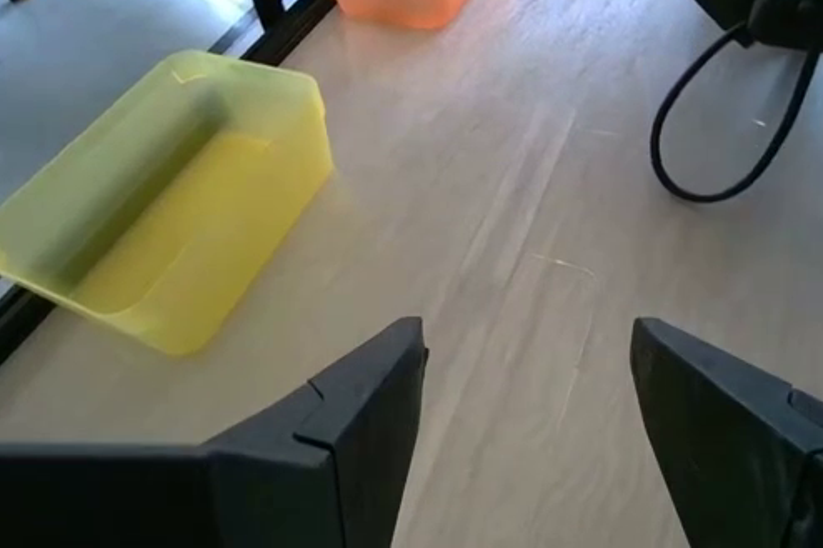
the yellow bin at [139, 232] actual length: 191 millimetres
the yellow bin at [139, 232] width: 136 millimetres
